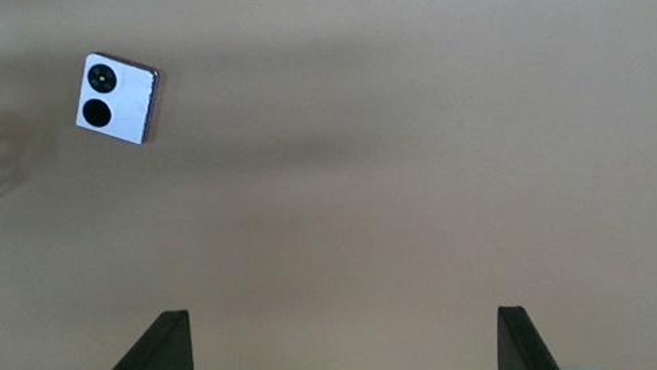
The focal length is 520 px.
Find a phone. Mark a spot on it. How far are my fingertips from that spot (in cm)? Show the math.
Where the fingertips would meet: at (345, 316), depth ≈ 16.4 cm
Phone: at (117, 85), depth ≈ 55.0 cm
Forward = object depth − fingertip depth = 55.0 − 16.4 = 38.6 cm
Right of the fingertips ≈ -26.8 cm
Down from the fingertips ≈ -10.4 cm
Distance = √(forward² + right² + down²) = √(38.6² + (-26.8)² + (-10.4)²) = 48.1 cm
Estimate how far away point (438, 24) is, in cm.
53.4
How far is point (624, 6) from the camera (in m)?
0.519
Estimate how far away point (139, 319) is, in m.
0.648
